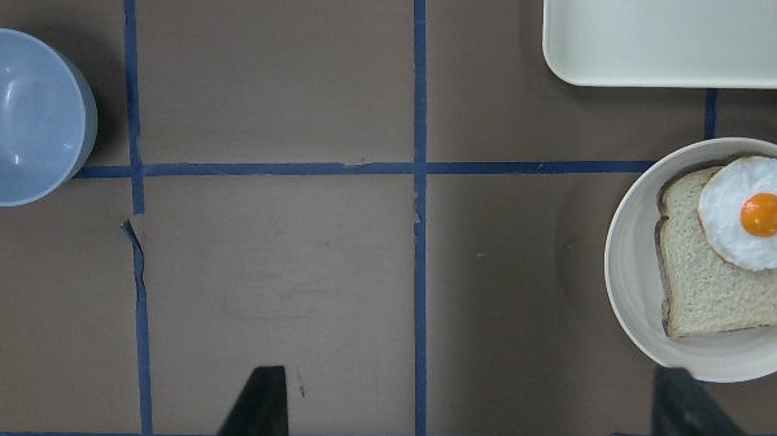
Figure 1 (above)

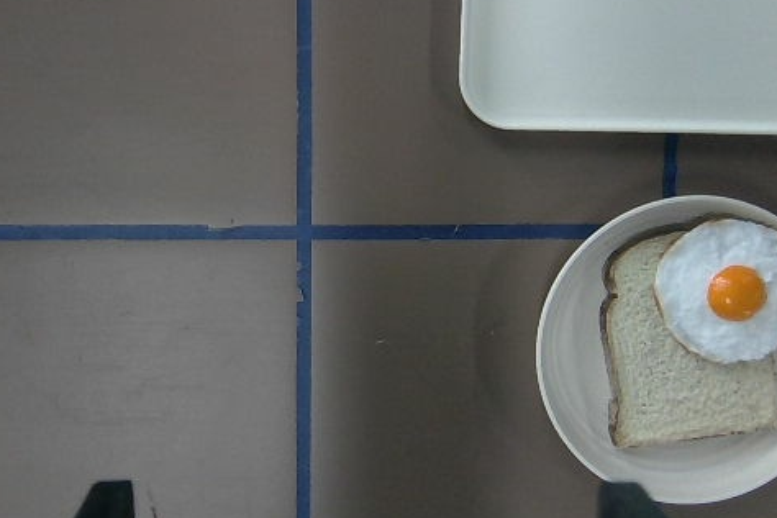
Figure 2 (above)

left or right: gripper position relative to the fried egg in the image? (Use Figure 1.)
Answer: left
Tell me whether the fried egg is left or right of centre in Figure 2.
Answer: right
